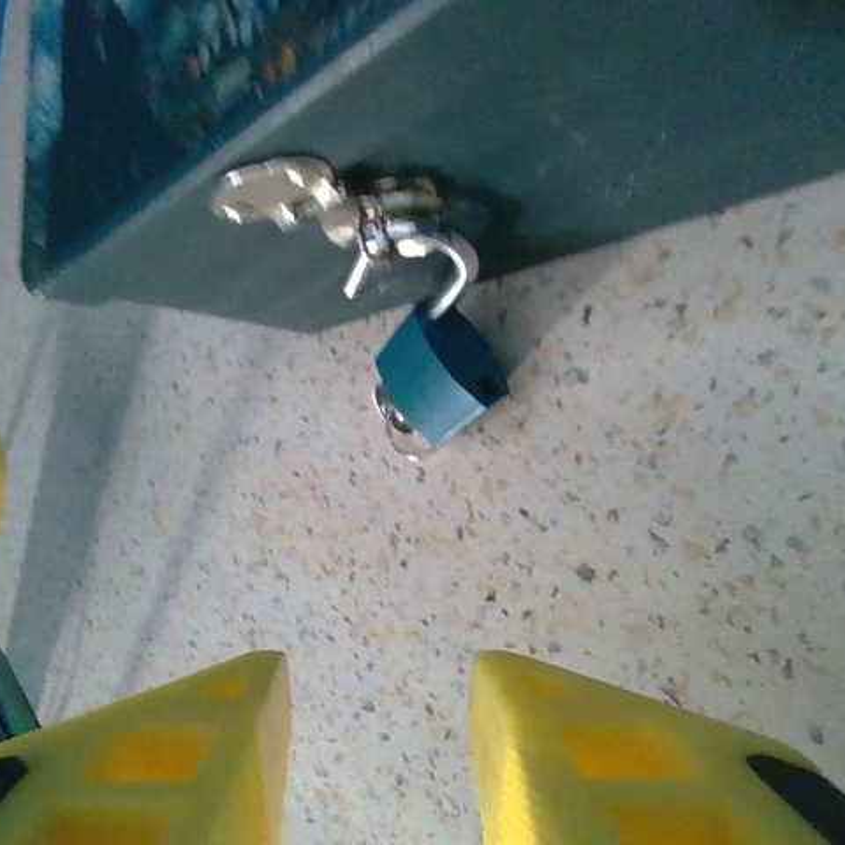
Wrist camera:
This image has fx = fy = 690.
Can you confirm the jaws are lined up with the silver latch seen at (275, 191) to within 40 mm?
no
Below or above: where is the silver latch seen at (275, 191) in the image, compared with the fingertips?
In the image, the silver latch seen at (275, 191) is above the fingertips.
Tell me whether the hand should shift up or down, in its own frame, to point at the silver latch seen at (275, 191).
You'd move up.
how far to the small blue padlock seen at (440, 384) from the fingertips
60 mm from the fingertips.
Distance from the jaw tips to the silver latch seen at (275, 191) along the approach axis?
Around 31 mm to go.
